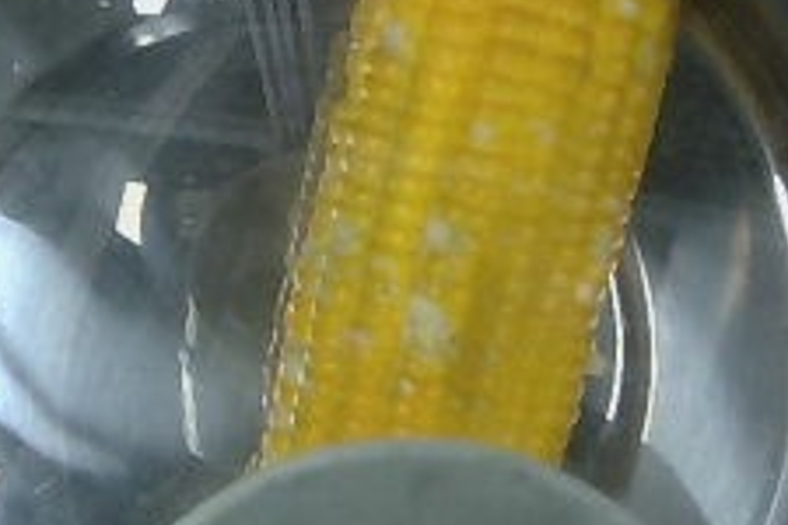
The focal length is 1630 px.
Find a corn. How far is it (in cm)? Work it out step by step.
Location: (485, 134)
Edges: (321, 142), (623, 217)
Size in the image = √((623 − 321)² + (217 − 142)²) = 311 px
Actual size ≈ 4.7 cm
Distance from the camera = focal length × actual size / size in the image = 1630 × 4.7 / 311 = 24.6 cm
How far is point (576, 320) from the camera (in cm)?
24.4
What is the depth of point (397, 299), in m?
0.237
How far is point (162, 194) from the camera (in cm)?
28.7
